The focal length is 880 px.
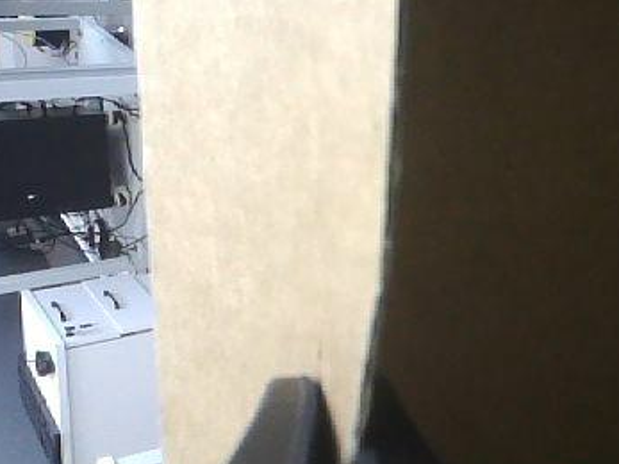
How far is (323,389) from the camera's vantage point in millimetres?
106

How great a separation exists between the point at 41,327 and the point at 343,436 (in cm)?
77.8

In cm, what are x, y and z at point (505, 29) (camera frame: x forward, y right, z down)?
(17.7, 4.0, -4.1)

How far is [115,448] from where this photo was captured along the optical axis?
0.816 metres

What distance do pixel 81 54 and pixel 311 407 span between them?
3.430 feet

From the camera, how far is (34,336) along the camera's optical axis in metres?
0.855

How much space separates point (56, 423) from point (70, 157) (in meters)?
0.335

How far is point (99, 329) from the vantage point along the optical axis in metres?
0.813

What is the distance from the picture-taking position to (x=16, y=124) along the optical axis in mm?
977

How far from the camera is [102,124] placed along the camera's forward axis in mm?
1020

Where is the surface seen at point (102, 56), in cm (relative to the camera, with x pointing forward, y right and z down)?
(104.7, -24.5, -20.9)

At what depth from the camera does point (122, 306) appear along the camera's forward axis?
863 millimetres

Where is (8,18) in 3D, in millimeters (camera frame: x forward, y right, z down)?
(1070, -363, -258)

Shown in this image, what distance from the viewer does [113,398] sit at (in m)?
0.807

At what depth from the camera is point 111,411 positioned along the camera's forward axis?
2.652 feet
